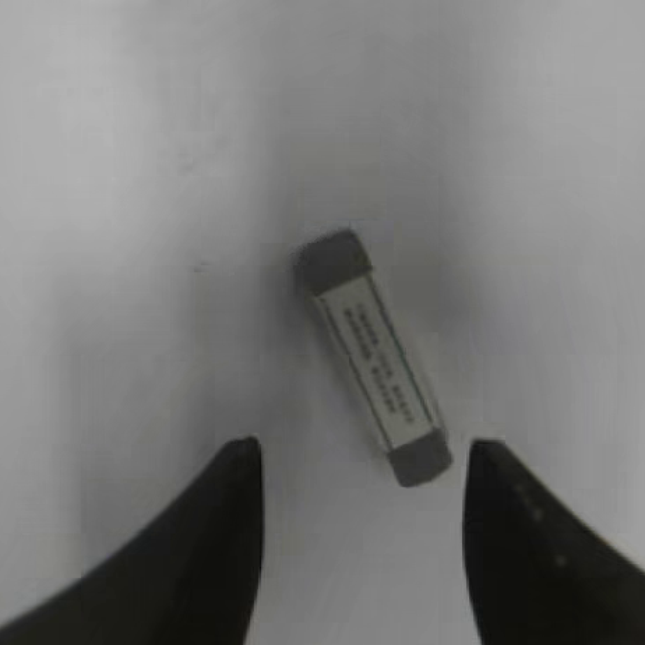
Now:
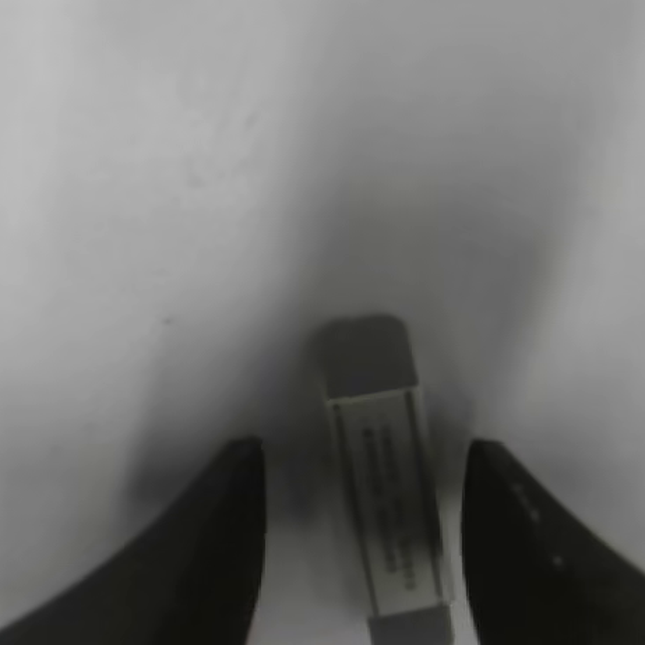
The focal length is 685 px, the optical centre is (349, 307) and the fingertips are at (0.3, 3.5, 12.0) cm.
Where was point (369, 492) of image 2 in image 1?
[361, 357]
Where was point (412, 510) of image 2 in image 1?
[394, 362]
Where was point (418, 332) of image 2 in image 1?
[366, 237]
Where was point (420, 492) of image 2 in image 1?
[396, 347]
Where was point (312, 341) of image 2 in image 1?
[295, 262]
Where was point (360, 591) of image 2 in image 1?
[375, 433]
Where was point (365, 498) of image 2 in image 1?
[360, 362]
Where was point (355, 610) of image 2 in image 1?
[375, 449]
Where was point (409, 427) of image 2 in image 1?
[376, 302]
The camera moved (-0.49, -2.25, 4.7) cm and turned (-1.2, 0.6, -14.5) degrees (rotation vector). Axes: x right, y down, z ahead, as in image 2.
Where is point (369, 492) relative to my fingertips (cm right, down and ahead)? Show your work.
Same point in image 1: (361, 357)
Lens distortion: small
With the camera's turn undone = (361, 357) rotated by (1.2, -0.6, 14.5) degrees = (343, 343)
Disparity in y = 343 − 492 = -149 px
Pixels from centre = 343 − 307 = 36 px
Depth = (focal length × move down − pixels from centre × move ahead) / disparity = (685 × (-2.25) − 36 × 4.7) / (-149) = (-1541.25 − 169.2) / (-149) = -1710.45 / (-149) = 11.5 cm
Right of the camera = (x − centre x) × depth / focal length = (369 − 349) × 11.5 / 685 = 0.3 cm
Down from the camera = (y − centre y) × depth / focal length = (492 − 307) × 11.5 / 685 = 3.1 cm
From the fingertips = (right, down, depth) − fingertips = (0.3, 3.1, 11.5) − (0.3, 3.5, 12.0) = (0.0, -0.4, -0.5) cm
Between the fingers? yes
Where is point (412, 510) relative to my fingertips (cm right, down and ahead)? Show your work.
Same point in image 1: (394, 362)
Lens distortion: small
With the camera's turn undone = (394, 362) rotated by (1.2, -0.6, 14.5) degrees = (373, 356)
Disparity in y = 356 − 510 = -154 px
Pixels from centre = 356 − 307 = 49 px
Depth = (focal length × move down − pixels from centre × move ahead) / disparity = (685 × (-2.25) − 49 × 4.7) / (-154) = (-1541.25 − 230.3) / (-154) = -1771.55 / (-154) = 11.5 cm
Right of the camera = (x − centre x) × depth / focal length = (412 − 349) × 11.5 / 685 = 1.1 cm
Down from the camera = (y − centre y) × depth / focal length = (510 − 307) × 11.5 / 685 = 3.4 cm
From the fingertips = (right, down, depth) − fingertips = (1.1, 3.4, 11.5) − (0.3, 3.5, 12.0) = (0.8, -0.1, -0.5) cm
Between the fingers? yes
